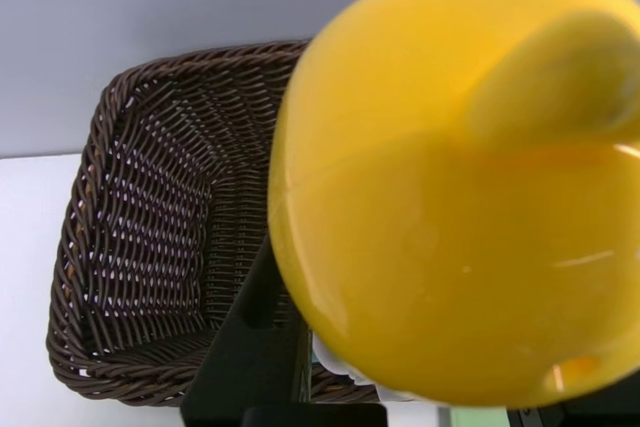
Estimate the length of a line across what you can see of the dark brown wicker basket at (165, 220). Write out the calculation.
Actual span: about 20.3 cm
Opposite edges: (127, 403), (201, 51)
Span in pixels = sqrt((201 - 127)^2 + (403 - 51)^2) = 360 px
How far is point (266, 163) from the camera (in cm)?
34.3
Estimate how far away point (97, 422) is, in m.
0.293
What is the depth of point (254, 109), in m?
0.295
